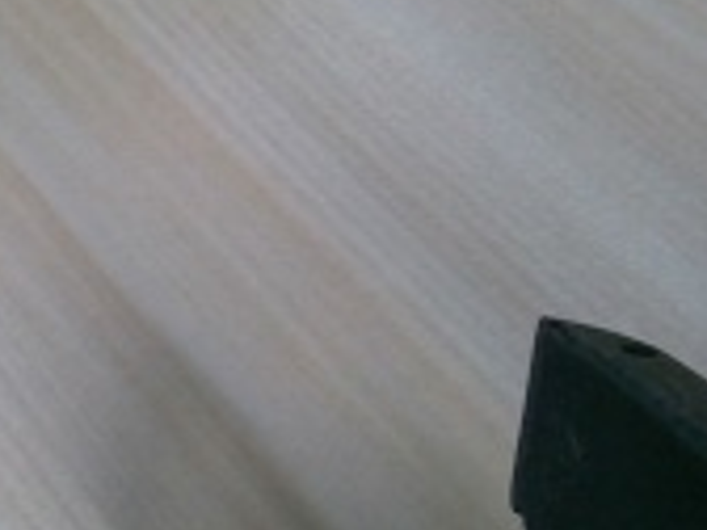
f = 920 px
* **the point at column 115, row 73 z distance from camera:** 15.3 centimeters.
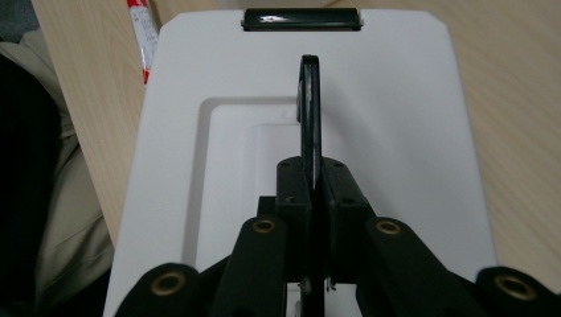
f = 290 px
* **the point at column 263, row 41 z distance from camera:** 16.8 centimeters.
